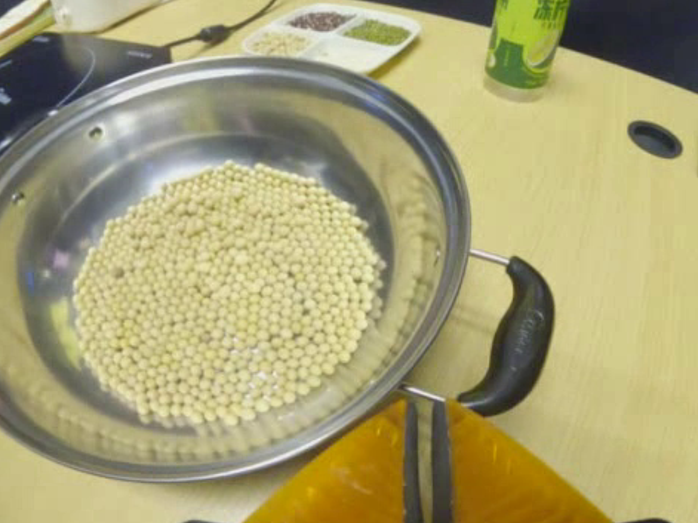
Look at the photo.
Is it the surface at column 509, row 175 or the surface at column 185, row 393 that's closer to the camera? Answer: The surface at column 185, row 393
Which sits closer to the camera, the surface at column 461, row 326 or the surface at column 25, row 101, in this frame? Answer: The surface at column 461, row 326
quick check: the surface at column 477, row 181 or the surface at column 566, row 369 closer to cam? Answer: The surface at column 566, row 369
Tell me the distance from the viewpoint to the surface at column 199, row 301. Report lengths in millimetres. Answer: Approx. 242 mm
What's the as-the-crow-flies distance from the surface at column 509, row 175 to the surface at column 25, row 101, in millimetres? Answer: Approx. 420 mm
